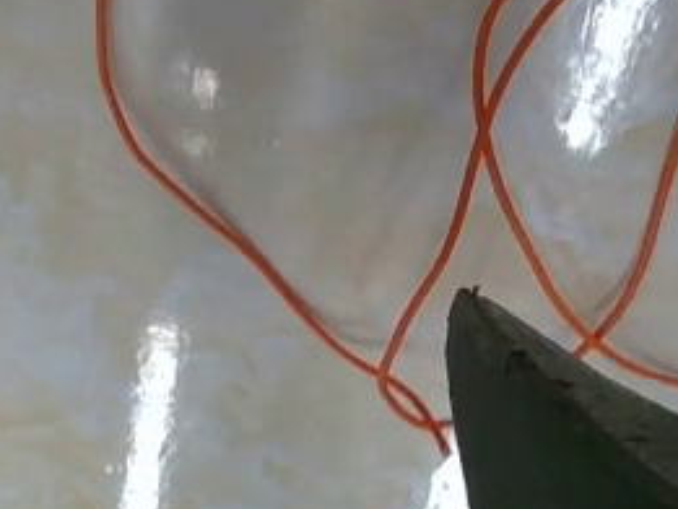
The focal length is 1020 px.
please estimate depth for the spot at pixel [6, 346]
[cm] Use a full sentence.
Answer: Measured from the camera, the spot at pixel [6, 346] is 23.6 centimetres away.
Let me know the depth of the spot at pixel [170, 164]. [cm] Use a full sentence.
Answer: The spot at pixel [170, 164] has a depth from the camera of 20.6 centimetres.
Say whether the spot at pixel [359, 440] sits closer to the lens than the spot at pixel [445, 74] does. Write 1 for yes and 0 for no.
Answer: 0
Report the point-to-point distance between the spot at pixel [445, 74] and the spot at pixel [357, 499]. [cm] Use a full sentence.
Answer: The spot at pixel [445, 74] and the spot at pixel [357, 499] are 11.0 centimetres apart.
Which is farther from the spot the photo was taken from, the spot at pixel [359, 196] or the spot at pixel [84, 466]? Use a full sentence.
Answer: Of the pair the spot at pixel [359, 196] and the spot at pixel [84, 466], the one farther out is the spot at pixel [84, 466].
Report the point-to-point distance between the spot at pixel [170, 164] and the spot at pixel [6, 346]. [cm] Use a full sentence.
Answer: The segment joining the spot at pixel [170, 164] and the spot at pixel [6, 346] has a length of 6.6 centimetres.
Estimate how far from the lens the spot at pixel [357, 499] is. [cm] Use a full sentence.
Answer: The range from the camera to the spot at pixel [357, 499] is 25.0 centimetres.
